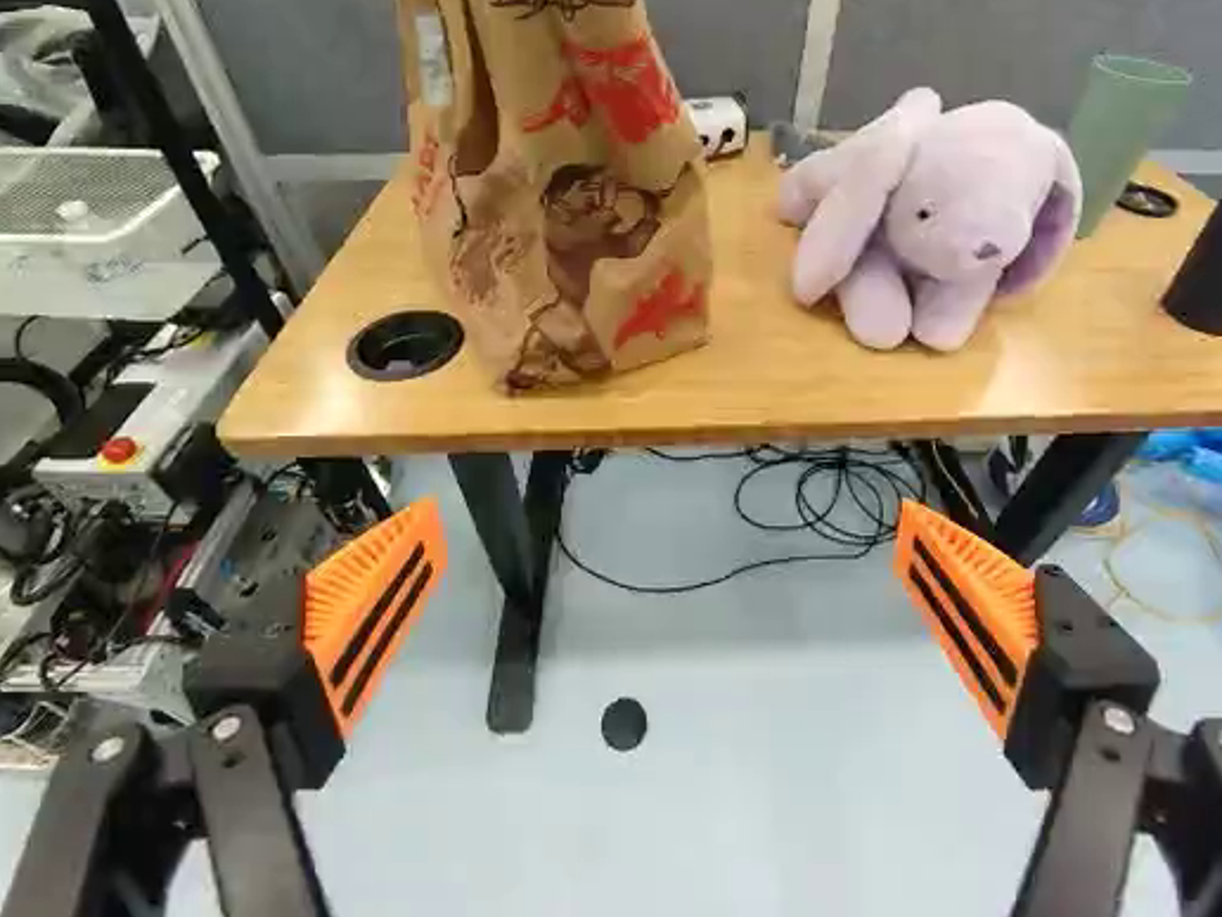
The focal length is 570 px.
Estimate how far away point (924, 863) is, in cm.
77.7
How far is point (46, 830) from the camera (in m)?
0.085
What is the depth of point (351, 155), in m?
0.927
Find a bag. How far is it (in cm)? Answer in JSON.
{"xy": [557, 157], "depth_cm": 32.8}
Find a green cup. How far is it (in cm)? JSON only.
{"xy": [1133, 98], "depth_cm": 53.7}
